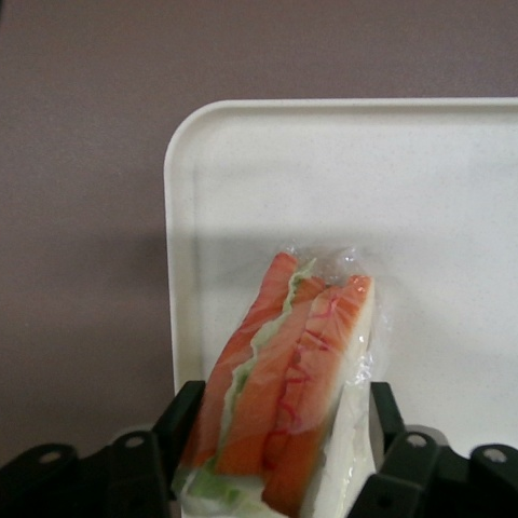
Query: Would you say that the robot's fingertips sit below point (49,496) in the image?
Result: No.
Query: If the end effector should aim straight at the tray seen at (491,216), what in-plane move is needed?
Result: Right by 3.7 inches, up by 2.7 inches.
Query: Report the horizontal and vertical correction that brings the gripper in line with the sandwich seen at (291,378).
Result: Right by 0.1 inches, up by 0.7 inches.
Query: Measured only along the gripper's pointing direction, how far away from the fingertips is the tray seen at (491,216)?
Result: About 2.0 inches.
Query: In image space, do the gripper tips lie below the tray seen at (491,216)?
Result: Yes.
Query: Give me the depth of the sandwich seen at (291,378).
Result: About 5.4 inches.
